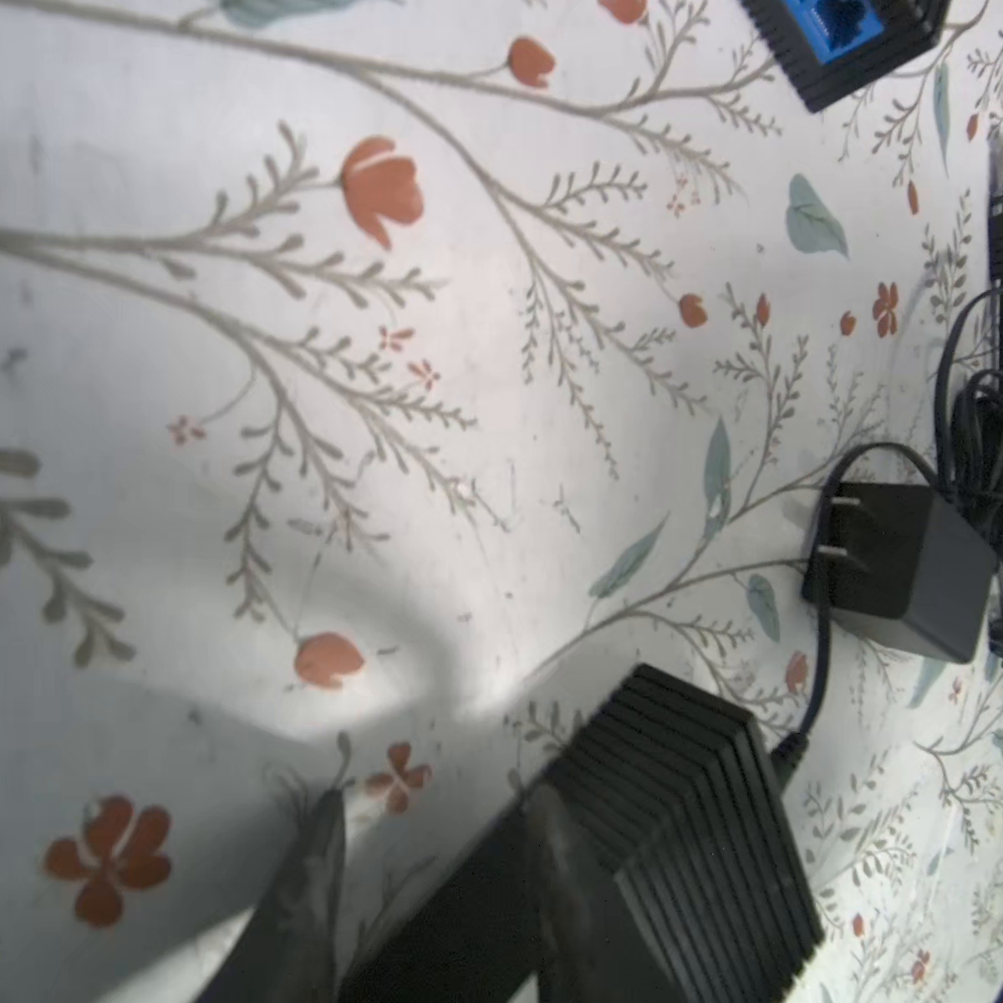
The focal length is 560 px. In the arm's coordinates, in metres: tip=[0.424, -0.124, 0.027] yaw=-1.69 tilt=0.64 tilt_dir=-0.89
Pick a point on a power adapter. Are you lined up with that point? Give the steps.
Power adapter: at (900, 573)
Spot straight below the gripper: (401, 793)
Error right in the image: about 0.131 m
Error up in the image: about 0.032 m
Image right, in the arm's axes = (cos(yaw), sin(yaw)) = (cos(-1.69), sin(-1.69)) = (-0.119, -0.993)
Image up, in the arm's axes = (-sin(yaw), cos(yaw)) = (0.993, -0.119)
Move = error right * image right + error up * image up = 0.131 * (-0.119, -0.993) + 0.032 * (0.993, -0.119) = (0.016, -0.134) m
New position = tip + move = (0.424, -0.124) + (0.016, -0.134) = (0.440, -0.258) m
Distance to move = sqrt(0.016^2 + (-0.134)^2) = 0.135 m
Lined up (within 0.02 m)? 0.135 >= 0.02, so no
